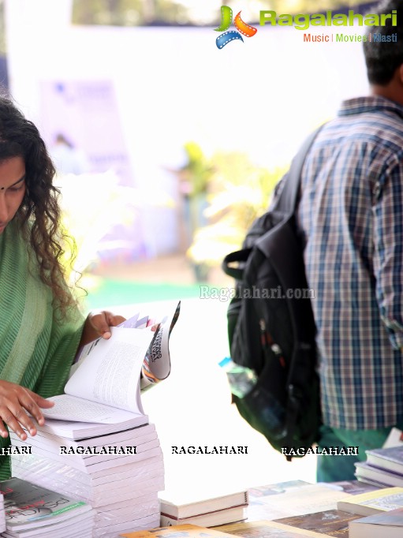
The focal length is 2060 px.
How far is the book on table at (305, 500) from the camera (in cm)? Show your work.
Endpoints: (246, 511), (351, 494)
Actual size ≈ 17.5 cm
Apparent size = √((351 − 246)² + (511 − 494)²) = 106 px
Depth = focal length × actual size / apparent size = 2060 × 17.5 / 106 = 340.1 cm
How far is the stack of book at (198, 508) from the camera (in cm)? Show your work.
Endpoints: (159, 508), (247, 508)
Actual size ≈ 13.9 cm
Apparent size = 247 − 159 = 88 px
Depth = focal length × actual size / apparent size = 2060 × 13.9 / 88 = 325.4 cm
